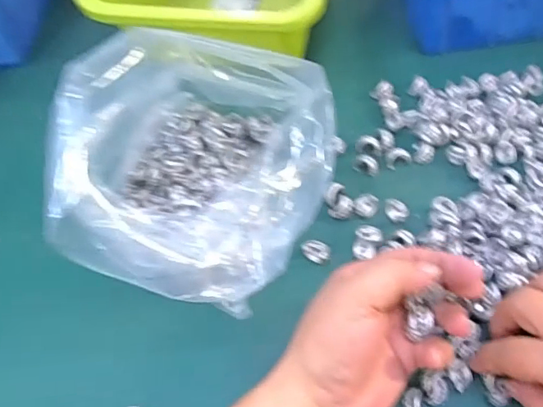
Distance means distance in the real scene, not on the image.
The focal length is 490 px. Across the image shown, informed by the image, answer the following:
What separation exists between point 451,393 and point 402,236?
0.364 ft

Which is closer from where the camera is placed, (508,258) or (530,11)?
(508,258)

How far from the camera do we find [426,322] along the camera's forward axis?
261mm

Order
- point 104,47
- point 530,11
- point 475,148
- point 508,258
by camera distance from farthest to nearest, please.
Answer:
point 530,11
point 475,148
point 508,258
point 104,47

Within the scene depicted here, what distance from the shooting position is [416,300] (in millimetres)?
265

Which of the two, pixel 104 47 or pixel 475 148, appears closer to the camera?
pixel 104 47

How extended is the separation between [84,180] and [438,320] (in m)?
0.193

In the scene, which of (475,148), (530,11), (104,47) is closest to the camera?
(104,47)

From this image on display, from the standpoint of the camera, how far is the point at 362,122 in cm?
40.5

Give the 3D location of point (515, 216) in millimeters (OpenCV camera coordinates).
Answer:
(177, 9, 322)

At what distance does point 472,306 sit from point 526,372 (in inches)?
2.75

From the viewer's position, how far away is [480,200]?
0.335 m

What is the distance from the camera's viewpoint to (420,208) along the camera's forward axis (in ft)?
1.170

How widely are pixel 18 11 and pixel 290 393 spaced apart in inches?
17.24

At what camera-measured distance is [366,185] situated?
0.375 metres

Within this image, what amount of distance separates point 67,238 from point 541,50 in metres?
0.419

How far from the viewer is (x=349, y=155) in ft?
1.281

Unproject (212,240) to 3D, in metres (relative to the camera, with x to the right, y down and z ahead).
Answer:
(-0.028, 0.021, 0.284)

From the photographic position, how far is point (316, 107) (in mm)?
302

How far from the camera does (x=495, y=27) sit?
41.4 cm

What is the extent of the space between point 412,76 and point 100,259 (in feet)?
0.988

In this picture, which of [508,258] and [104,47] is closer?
[104,47]

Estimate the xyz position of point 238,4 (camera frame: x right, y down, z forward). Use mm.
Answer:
(-24, -193, 507)
